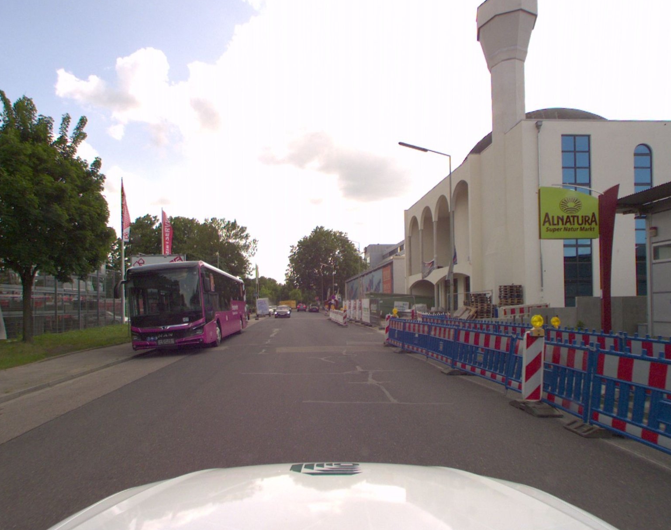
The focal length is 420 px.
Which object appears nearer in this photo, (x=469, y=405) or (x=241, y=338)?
(x=469, y=405)

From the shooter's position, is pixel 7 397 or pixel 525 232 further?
pixel 525 232

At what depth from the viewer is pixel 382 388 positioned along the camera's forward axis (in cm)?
747

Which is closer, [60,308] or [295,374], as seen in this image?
[295,374]

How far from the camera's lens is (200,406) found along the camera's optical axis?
6.10 m

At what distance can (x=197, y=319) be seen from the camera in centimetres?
1404

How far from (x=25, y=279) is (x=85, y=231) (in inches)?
150

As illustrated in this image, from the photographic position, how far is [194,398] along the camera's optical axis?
6722mm

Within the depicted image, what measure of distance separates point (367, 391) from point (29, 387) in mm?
6963

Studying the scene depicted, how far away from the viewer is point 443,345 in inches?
415

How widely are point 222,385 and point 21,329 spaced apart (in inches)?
533

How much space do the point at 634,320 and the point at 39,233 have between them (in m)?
23.4

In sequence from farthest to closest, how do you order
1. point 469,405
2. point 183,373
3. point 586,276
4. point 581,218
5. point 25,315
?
point 586,276
point 25,315
point 581,218
point 183,373
point 469,405

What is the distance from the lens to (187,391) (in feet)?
23.8

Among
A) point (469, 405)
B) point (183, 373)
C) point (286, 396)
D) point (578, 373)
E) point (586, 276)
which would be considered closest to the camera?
point (578, 373)

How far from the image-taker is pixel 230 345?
15775 millimetres

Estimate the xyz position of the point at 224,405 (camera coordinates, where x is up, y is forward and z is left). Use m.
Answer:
(-2.10, 6.17, 1.69)

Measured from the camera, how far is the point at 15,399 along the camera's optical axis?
754 cm

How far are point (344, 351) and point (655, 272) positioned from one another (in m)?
11.3

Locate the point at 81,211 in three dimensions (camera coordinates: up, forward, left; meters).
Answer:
(1.92, 15.41, 9.38)

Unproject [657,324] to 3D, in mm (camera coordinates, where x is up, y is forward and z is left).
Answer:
(-2094, 14999, -11073)

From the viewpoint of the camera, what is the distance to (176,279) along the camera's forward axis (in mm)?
14230

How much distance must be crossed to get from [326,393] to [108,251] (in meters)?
16.4
